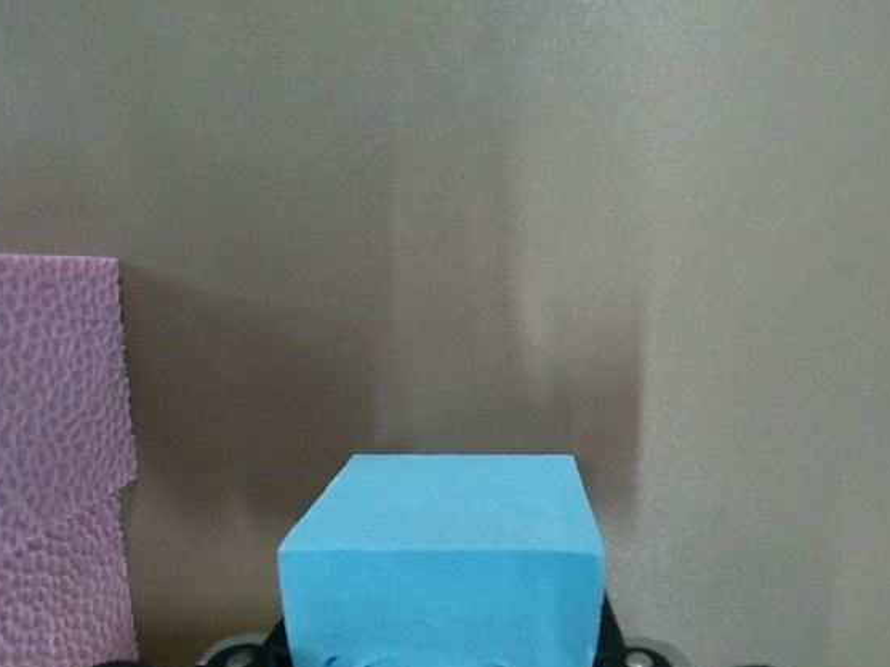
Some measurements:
Operator: With the photo rotated by one half turn, is the pink block @ (53, 395) to the left or right of the light blue block @ (442, 576)?
Robot: Right.
Operator: If the items were listed from top to bottom as they appear in the image, would the light blue block @ (442, 576) come before the pink block @ (53, 395)?
Robot: No.
Operator: Which way, leftward or rightward in the camera's view, must the light blue block @ (442, 576) be slid to knock into the pink block @ (53, 395)?
Robot: Leftward.
